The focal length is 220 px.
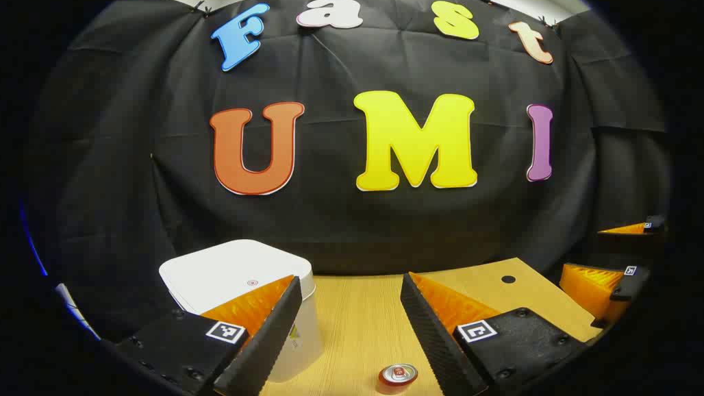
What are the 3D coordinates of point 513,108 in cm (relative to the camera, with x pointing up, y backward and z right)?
(32.2, -51.1, 52.7)

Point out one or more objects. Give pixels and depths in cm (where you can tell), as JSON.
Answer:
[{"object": "white garbage bin", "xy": [235, 269], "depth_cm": 26.1}, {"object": "wooden table", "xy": [357, 318], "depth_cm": 47.6}, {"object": "red pop can", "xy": [396, 377]}]

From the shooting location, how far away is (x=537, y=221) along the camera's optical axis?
56.2 cm

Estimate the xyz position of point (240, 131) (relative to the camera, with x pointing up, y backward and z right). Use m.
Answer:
(0.223, -0.576, -0.342)

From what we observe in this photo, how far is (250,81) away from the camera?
1.859 ft

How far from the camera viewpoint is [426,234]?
0.603 metres

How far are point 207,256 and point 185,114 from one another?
0.647m

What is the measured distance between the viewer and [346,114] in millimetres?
551

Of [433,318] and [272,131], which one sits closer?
[433,318]

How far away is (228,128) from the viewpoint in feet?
1.887

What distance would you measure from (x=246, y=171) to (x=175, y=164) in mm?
313

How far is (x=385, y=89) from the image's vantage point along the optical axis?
52.6 cm

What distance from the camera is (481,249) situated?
2.038 ft

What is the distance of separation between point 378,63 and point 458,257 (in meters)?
0.722

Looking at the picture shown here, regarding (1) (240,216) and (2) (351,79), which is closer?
(2) (351,79)

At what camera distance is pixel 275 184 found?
0.586 metres

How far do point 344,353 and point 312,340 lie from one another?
127 millimetres
